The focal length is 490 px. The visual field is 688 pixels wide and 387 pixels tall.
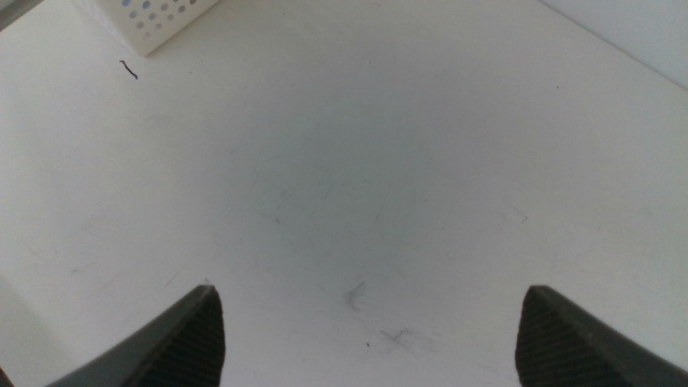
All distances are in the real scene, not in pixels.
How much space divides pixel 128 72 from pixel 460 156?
34.6 cm

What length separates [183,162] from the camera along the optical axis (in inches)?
18.24

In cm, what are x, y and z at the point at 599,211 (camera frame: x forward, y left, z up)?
(43.8, -22.8, -1.7)

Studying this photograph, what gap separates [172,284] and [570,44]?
0.45 meters

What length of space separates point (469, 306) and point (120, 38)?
1.390 feet

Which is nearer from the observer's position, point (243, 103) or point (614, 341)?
point (614, 341)

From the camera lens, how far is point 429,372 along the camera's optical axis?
1.270ft

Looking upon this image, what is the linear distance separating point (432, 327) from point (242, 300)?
16.1 centimetres

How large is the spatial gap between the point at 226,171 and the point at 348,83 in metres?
0.15

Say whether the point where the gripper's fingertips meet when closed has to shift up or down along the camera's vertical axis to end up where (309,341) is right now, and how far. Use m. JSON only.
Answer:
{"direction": "down", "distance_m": 0.090}

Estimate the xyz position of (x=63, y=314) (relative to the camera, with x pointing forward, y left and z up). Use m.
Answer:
(0.415, 0.238, -0.104)

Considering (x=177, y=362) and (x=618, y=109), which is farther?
(x=618, y=109)

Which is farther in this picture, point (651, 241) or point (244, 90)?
point (244, 90)

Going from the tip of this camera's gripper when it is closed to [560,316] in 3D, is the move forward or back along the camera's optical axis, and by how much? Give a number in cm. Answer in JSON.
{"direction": "back", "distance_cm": 2.1}

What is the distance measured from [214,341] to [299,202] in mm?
332

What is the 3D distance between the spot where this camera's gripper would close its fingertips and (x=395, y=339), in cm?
29.4

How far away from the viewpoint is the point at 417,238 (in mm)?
429

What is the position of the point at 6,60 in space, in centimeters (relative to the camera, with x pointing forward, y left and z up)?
(51.6, 35.8, 14.0)

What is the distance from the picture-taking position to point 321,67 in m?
0.49

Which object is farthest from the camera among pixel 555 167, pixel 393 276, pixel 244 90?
pixel 244 90

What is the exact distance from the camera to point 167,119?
1.575 feet

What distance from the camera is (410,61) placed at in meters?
0.49

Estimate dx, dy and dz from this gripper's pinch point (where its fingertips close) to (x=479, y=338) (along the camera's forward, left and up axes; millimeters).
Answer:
(280, -104, -87)

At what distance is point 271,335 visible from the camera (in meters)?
0.40

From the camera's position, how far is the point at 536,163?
454mm

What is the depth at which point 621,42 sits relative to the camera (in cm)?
49.6

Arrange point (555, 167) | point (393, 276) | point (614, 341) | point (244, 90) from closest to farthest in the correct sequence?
point (614, 341) < point (393, 276) < point (555, 167) < point (244, 90)
